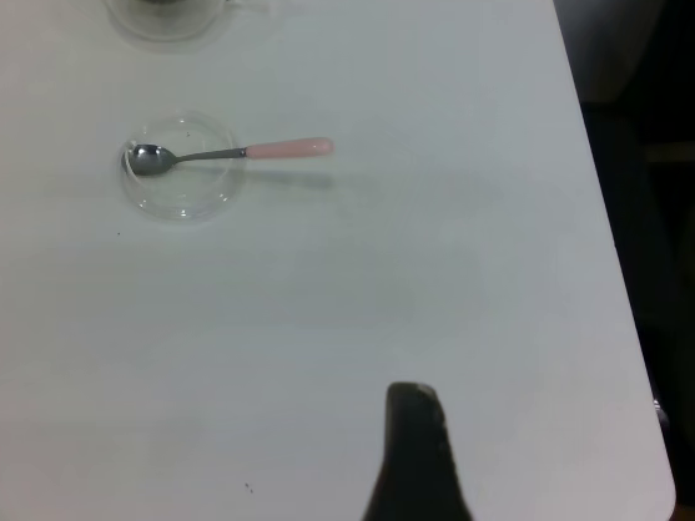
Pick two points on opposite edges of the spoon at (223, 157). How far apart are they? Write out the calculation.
Actual size ≈ 14.2 cm
Edge pixels: (126, 161), (331, 153)
Size in pixels = √((331 − 126)² + (161 − 153)²) = 205 px
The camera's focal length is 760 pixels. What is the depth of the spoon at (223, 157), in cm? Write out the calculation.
Depth = focal length × actual size ÷ size in pixels = 760 × 14.2 ÷ 205 = 52.6 cm
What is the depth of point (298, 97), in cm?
56.4
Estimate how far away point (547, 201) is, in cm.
53.1
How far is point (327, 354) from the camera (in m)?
0.472
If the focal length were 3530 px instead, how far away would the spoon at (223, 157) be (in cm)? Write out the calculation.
Depth = focal length × actual size ÷ size in pixels = 3530 × 14.2 ÷ 205 = 244.5 cm
